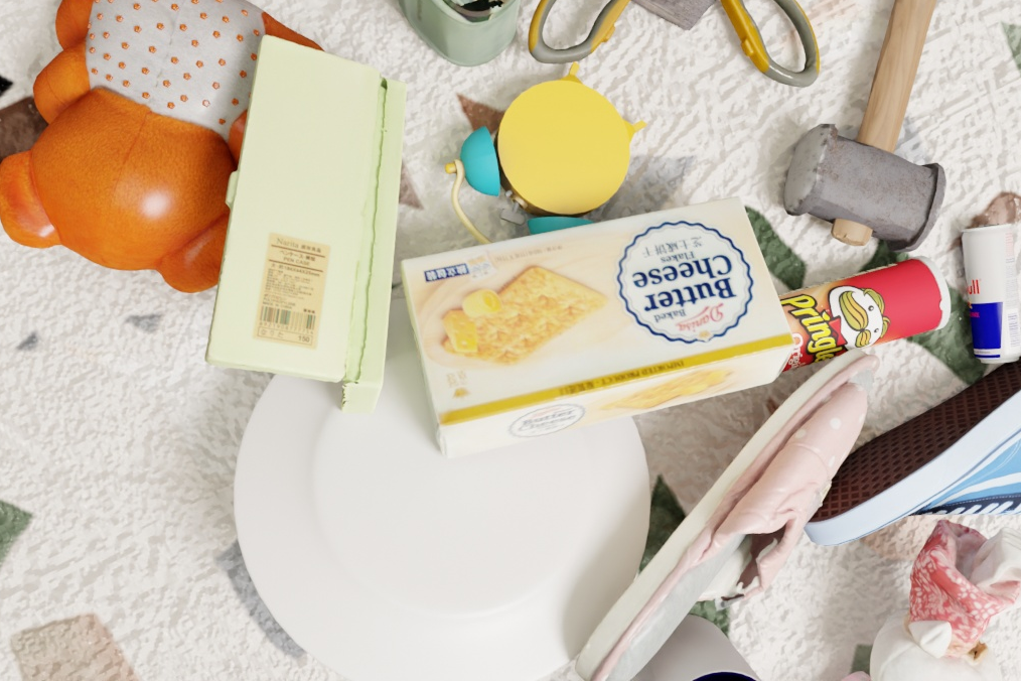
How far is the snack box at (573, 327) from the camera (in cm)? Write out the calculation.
Edge pixels: (421, 362), (775, 284)
Physical size ≈ 21.2 cm
Size in pixels = √((775 - 421)² + (362 - 284)²) = 362 px
Focal length ≈ 920 px
Depth = focal length × physical size / size in pixels = 920 × 21.2 / 362 = 53.9 cm
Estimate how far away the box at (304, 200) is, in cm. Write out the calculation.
Edge pixels: (335, 57), (292, 377)
Physical size ≈ 17.6 cm
Size in pixels = √((335 - 292)² + (377 - 57)²) = 323 px
Depth = focal length × physical size / size in pixels = 920 × 17.6 / 323 = 50.1 cm
